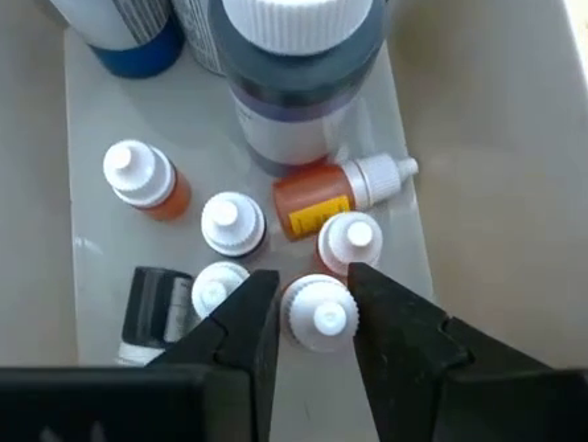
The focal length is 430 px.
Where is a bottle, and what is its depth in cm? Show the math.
Pixel: (333, 189)
Endpoints: (278, 213), (416, 162)
Size in pixels = √((416 − 278)² + (213 − 162)²) = 147 px
Real size ≈ 5.1 cm
Depth = focal length × real size / size in pixels = 430 × 5.1 / 147 = 14.9 cm
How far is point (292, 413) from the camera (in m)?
0.142
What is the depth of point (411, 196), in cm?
15.5
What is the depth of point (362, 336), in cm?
9.2
